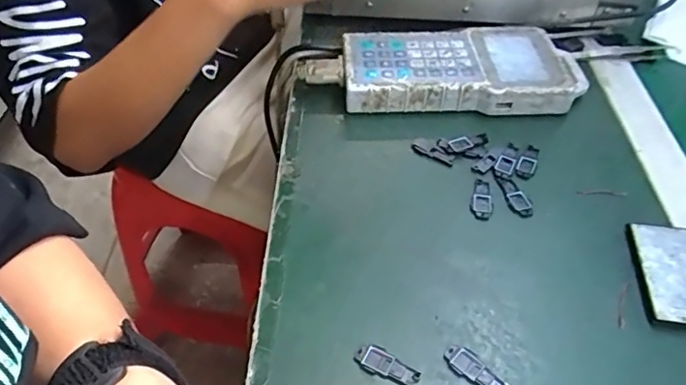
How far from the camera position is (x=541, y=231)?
40.5 centimetres

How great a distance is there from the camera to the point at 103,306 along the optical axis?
0.30m

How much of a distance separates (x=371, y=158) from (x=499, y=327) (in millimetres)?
173

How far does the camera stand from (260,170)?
0.71 meters

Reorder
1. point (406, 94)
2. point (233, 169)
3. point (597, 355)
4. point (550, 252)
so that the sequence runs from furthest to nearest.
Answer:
point (233, 169), point (406, 94), point (550, 252), point (597, 355)

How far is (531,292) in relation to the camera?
367mm

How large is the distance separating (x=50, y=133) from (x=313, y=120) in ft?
0.84

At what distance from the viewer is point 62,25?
50.5cm

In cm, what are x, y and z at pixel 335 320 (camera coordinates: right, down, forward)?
(-0.5, 8.2, 35.2)

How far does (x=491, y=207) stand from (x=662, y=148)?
171 millimetres

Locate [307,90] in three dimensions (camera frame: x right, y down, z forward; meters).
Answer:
(-0.033, -0.096, 0.512)

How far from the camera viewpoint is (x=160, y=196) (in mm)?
833

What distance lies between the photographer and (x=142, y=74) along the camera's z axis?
482mm

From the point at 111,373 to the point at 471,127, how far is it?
1.139 ft

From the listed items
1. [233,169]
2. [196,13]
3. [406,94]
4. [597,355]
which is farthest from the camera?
[233,169]

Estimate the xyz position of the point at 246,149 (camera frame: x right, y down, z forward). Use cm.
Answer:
(-12.5, -5.6, 71.1)

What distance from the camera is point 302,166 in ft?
1.47

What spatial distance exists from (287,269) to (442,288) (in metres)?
0.11

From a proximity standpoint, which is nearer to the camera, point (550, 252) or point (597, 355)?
point (597, 355)

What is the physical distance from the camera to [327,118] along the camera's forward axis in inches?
19.43

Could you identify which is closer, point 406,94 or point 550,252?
point 550,252

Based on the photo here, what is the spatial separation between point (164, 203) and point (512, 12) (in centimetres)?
56.8

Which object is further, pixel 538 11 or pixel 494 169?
pixel 538 11
